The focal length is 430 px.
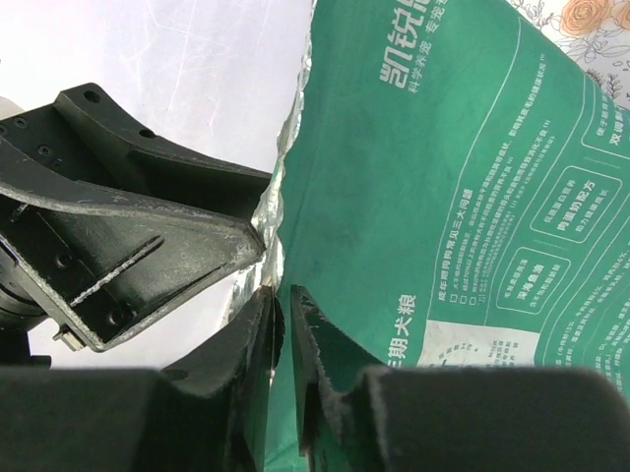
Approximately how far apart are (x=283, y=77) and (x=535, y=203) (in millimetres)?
534

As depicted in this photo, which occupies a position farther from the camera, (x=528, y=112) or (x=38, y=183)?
(x=528, y=112)

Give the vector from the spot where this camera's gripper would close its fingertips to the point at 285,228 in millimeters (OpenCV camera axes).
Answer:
(2, -22, -9)

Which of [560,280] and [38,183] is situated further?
[560,280]

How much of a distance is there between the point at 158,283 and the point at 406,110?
11.1cm

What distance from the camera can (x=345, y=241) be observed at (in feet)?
0.504

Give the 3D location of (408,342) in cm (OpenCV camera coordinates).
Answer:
(3.7, 4.3, 17.3)

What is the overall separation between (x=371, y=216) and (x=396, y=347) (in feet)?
0.178

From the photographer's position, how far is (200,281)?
0.151 metres

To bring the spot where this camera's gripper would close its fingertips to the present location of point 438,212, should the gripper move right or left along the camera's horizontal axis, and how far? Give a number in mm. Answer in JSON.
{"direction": "right", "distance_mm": 60}

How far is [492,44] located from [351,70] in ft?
0.184

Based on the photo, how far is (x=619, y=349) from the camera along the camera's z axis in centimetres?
21.5

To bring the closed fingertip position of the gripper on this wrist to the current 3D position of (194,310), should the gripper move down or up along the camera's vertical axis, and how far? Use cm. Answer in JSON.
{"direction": "down", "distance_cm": 12.4}

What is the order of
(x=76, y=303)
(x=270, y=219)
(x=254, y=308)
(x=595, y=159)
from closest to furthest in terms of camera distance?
(x=254, y=308) → (x=270, y=219) → (x=76, y=303) → (x=595, y=159)

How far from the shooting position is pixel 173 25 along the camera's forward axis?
20.33 inches

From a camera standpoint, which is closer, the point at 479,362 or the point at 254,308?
the point at 254,308

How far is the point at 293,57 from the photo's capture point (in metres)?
0.637

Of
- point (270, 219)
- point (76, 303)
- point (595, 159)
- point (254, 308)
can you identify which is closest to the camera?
point (254, 308)

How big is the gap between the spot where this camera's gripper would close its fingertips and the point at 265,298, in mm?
22

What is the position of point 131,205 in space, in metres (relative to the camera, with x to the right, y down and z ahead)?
(-0.062, -0.010, 0.139)

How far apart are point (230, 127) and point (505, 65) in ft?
1.722

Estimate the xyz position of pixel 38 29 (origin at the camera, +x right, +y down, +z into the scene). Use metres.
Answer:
(-0.300, -0.226, 0.440)

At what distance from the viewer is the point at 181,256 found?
150 millimetres

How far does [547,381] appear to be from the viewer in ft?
0.113

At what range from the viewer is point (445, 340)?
18.2 cm

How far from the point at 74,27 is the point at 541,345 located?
0.536 m

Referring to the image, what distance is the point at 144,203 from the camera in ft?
0.466
